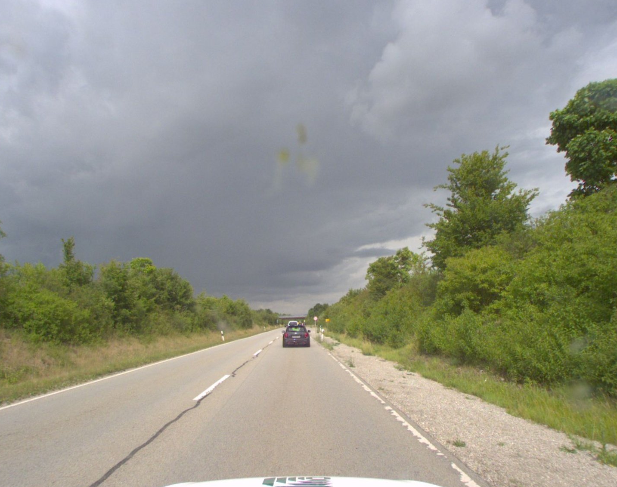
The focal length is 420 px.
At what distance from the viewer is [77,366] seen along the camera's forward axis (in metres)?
15.6

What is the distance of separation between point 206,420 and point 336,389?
12.5 ft

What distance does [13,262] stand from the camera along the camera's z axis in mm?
20554

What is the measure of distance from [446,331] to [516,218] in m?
9.51

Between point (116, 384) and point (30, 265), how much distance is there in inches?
618

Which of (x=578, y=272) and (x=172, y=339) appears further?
(x=172, y=339)

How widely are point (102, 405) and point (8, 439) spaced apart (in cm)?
241

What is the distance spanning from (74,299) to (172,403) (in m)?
16.5

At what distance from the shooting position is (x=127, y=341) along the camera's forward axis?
24.3 meters

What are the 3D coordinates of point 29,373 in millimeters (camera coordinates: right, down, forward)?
(-9614, 4379, 13416)

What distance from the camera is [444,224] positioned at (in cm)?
2360

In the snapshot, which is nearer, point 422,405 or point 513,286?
point 422,405

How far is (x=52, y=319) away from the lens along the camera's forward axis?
17368mm

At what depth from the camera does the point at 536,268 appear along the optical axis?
40.1 feet

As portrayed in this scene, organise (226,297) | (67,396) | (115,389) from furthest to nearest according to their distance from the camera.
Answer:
(226,297)
(115,389)
(67,396)

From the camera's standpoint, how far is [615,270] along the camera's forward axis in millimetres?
8442

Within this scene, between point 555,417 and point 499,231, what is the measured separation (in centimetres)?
1707

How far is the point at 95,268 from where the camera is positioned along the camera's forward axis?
1018 inches

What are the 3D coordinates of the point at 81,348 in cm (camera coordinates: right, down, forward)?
(-1072, 486, 1867)

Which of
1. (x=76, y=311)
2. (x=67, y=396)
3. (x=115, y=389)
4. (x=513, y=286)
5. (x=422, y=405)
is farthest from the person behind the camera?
(x=76, y=311)

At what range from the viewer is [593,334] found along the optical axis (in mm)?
8154

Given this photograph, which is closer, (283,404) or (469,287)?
(283,404)

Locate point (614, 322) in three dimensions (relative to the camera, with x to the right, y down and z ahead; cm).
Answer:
(523, 136, 728)
